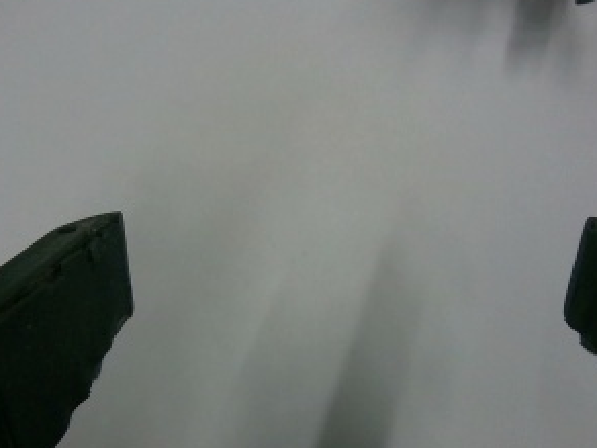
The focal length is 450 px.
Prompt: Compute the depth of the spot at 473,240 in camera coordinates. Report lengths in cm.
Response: roughly 17.7cm

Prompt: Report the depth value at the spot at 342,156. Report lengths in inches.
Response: roughly 7.5in

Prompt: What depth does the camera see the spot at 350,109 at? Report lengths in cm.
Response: roughly 20.5cm

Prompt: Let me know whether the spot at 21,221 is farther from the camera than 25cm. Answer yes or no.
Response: no

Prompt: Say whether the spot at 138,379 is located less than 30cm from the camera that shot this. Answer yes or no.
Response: yes

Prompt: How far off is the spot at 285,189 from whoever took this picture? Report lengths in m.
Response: roughly 0.180m

